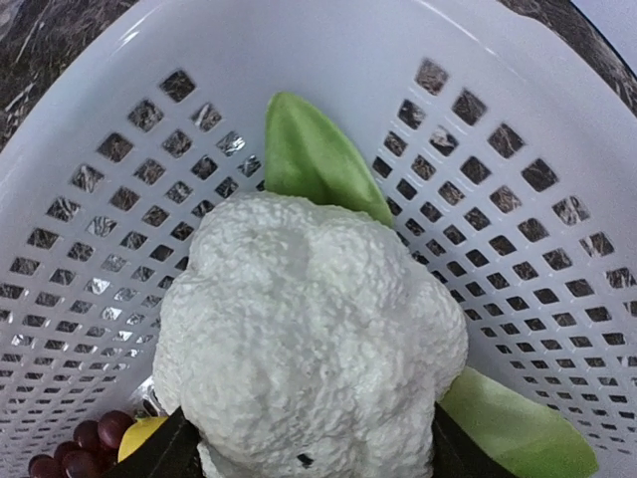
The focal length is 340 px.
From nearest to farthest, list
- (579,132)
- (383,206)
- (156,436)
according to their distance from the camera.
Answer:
(579,132)
(156,436)
(383,206)

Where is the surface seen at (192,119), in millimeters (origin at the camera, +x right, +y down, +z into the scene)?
(-29, -30, 77)

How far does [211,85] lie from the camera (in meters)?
0.072

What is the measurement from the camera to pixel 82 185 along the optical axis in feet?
0.222

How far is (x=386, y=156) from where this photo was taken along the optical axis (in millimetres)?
91

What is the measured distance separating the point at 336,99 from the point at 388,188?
0.108ft

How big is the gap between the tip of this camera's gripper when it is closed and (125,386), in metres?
0.108

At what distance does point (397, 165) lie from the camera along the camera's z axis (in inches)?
3.61

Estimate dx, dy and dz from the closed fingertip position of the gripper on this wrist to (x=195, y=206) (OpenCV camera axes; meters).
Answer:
(-0.035, -0.062, 0.007)

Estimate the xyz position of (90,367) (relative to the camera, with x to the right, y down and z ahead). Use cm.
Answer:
(-9.2, 5.4, 11.6)

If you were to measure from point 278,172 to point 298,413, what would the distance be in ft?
0.223

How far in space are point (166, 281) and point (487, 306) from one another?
0.379ft

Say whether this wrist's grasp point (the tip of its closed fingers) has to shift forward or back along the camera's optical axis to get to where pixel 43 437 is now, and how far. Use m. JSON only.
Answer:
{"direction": "forward", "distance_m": 0.025}

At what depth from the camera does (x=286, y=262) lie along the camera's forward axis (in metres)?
0.075

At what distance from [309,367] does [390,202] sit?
6.4 cm

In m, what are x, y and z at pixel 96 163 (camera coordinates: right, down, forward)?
(-0.049, -0.018, 0.067)

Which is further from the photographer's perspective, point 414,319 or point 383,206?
point 383,206

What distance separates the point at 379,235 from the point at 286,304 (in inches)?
1.09

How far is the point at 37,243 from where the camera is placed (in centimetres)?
6.7

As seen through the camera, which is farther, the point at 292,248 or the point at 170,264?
the point at 170,264

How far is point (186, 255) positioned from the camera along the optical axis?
11.4 cm

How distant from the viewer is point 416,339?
0.240 ft

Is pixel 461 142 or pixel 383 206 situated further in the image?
pixel 383 206

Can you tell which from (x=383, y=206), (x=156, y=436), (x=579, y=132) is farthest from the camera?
(x=383, y=206)

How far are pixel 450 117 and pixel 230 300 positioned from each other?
0.201 feet

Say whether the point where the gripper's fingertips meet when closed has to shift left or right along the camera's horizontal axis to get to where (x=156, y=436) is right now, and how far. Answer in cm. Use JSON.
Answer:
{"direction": "left", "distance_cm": 3.7}

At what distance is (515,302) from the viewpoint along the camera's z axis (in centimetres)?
9.3
